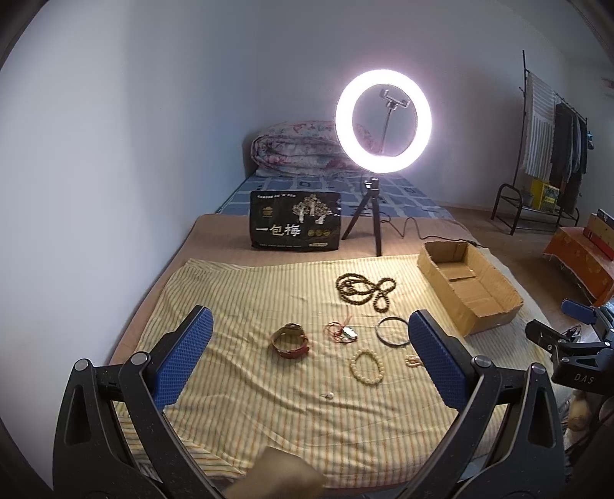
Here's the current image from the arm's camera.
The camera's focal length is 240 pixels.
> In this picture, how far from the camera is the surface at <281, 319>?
41.7 centimeters
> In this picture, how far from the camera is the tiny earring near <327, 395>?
28.7 centimeters
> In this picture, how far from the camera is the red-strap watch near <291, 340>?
37.7 centimeters
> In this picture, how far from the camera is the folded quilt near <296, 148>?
127.4 centimeters
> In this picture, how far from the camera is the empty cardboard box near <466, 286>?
47.7 centimeters
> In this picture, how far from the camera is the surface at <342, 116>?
45.5 centimeters
